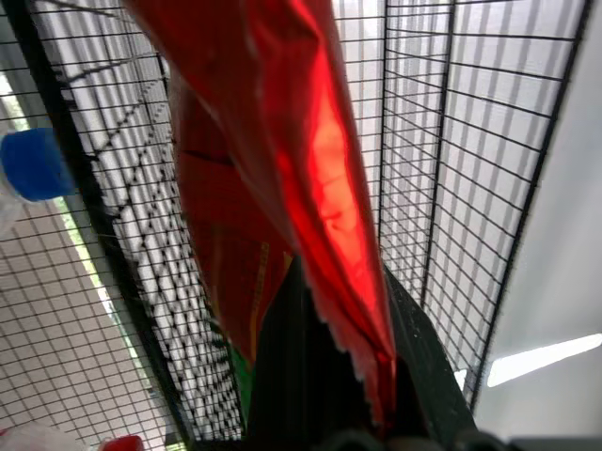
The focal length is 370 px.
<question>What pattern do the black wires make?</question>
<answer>The black wires cross each other to make a grid.</answer>
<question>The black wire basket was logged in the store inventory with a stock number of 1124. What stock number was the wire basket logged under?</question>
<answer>1124</answer>
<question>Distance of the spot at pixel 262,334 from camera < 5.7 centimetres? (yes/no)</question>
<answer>No.</answer>
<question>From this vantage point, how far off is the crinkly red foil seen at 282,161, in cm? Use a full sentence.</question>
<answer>The camera's distance to the crinkly red foil seen at 282,161 comes out to 6.4 centimetres.</answer>
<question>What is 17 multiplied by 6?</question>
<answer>17 multiplied by 6 is 102.</answer>
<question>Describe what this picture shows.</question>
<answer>A shiny red wrapper hangs in front of the camera among black wire mesh panels, with bottle caps in blue and red at the left.</answer>
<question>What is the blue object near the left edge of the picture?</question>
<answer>It is a blue cap on a bottle.</answer>
